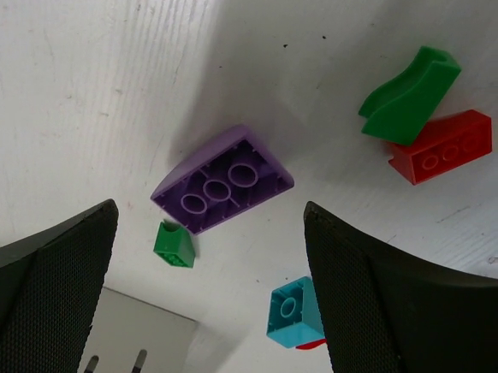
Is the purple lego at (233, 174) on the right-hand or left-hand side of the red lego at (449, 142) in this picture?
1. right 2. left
2
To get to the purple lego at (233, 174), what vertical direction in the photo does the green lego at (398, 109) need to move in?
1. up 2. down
2
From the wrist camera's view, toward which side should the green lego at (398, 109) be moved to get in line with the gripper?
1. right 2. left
2
